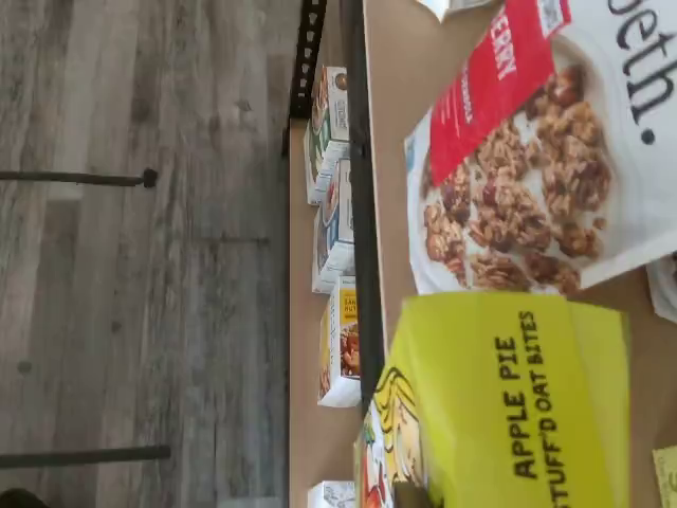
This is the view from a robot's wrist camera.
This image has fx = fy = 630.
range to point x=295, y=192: 1078 millimeters.
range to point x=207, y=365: 1013 millimeters.
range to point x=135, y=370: 994 millimeters.
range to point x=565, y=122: 221 millimeters.
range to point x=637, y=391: 327 millimeters.
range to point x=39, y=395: 959 millimeters.
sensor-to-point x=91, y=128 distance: 1148 millimeters.
